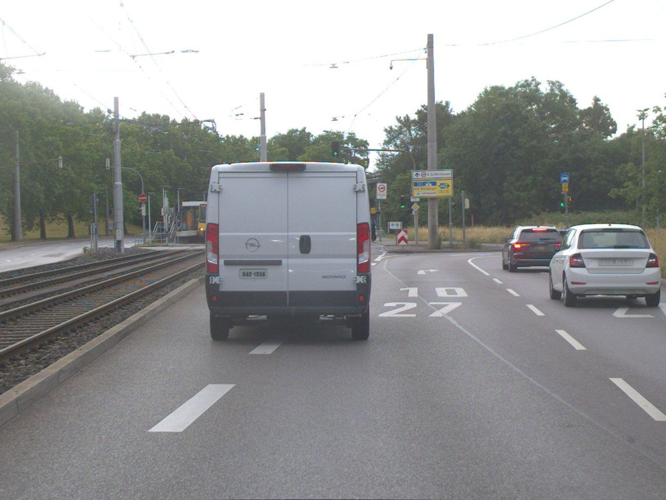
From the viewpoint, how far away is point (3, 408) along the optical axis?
33.4ft

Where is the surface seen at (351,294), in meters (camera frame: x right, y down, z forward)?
(0.22, 0.52, 16.62)

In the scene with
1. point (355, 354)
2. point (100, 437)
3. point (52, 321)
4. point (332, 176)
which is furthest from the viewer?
point (52, 321)

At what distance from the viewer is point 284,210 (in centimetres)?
1662

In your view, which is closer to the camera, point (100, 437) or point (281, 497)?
point (281, 497)

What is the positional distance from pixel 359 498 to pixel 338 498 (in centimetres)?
11

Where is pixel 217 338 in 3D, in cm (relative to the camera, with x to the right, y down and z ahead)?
(-137, 104, 1701)

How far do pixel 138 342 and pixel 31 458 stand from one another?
790cm

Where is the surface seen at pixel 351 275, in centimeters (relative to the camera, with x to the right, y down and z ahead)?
(22, 30, 1664)

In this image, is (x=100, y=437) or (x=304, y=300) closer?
(x=100, y=437)

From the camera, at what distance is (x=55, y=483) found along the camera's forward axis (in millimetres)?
7846

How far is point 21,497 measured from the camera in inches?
292

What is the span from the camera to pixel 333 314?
16968mm

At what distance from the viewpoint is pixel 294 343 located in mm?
16456

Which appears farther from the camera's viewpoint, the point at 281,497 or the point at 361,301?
the point at 361,301

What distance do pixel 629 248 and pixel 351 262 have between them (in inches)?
346

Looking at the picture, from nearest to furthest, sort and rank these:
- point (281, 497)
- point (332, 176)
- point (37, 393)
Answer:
point (281, 497) → point (37, 393) → point (332, 176)

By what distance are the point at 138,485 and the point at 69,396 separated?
12.3 feet

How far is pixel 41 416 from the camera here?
1038 centimetres

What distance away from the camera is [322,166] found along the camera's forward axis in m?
16.6

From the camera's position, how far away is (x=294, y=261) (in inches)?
655

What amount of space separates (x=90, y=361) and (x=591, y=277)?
12019 millimetres

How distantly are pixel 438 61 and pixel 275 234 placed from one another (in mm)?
63542
